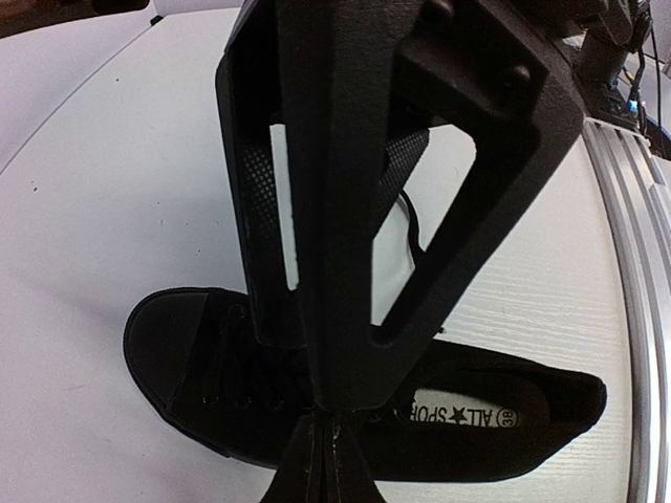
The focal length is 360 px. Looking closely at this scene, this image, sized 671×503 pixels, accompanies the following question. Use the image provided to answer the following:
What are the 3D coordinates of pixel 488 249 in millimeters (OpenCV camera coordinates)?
(34, 1, 70)

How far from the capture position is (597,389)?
11.3 cm

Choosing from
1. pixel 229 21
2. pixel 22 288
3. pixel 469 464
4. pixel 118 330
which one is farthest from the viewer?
pixel 229 21

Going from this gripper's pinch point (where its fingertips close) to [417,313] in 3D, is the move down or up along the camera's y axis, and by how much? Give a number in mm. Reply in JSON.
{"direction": "up", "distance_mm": 37}

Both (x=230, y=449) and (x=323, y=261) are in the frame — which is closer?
(x=323, y=261)

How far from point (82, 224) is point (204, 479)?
24.4 centimetres

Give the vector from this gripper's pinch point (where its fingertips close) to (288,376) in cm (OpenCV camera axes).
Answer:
(-1.7, 0.7, 5.8)

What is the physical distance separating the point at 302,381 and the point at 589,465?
0.189m

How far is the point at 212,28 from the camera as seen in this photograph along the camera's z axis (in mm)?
498

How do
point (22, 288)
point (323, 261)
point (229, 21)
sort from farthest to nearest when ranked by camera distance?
point (229, 21), point (22, 288), point (323, 261)

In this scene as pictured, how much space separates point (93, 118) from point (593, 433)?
0.591m

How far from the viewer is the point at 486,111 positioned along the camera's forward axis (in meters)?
0.064

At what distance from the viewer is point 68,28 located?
0.415 metres

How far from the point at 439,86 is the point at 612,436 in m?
0.244

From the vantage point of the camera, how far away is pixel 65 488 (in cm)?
15.3

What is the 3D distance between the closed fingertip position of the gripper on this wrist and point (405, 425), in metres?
0.066

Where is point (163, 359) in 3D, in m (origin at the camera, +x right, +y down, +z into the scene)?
(-0.085, 0.060, 0.167)

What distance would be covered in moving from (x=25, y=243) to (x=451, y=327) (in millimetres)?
387

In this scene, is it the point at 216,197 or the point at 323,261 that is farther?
the point at 216,197

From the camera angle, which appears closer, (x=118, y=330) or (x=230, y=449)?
(x=230, y=449)

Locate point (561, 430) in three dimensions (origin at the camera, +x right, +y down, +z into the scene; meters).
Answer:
(0.100, 0.079, 0.116)

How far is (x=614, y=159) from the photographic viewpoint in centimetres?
27.7

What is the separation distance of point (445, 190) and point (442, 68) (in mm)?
225

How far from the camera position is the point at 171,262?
247mm

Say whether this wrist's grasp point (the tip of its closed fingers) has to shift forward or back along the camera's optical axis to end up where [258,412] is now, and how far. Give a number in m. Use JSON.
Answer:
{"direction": "forward", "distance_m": 0.060}

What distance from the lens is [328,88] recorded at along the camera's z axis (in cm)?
4.8

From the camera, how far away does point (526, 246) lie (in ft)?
0.782
